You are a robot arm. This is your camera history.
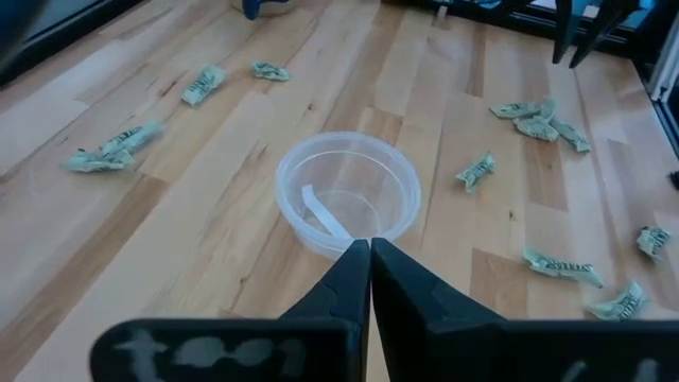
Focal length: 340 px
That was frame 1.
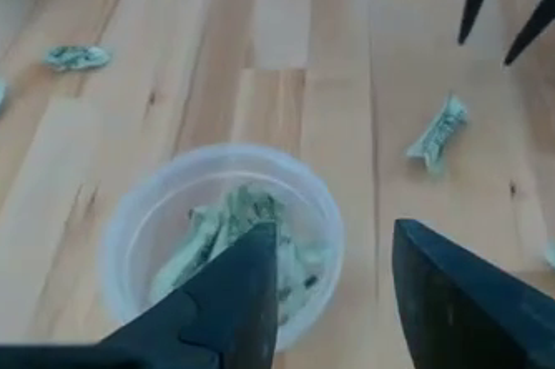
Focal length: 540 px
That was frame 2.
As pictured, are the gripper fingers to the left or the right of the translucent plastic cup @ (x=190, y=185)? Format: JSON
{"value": "right"}
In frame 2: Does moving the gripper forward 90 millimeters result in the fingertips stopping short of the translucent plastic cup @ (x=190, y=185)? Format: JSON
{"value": true}
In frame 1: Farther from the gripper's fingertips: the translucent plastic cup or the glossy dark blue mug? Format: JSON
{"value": "glossy dark blue mug"}
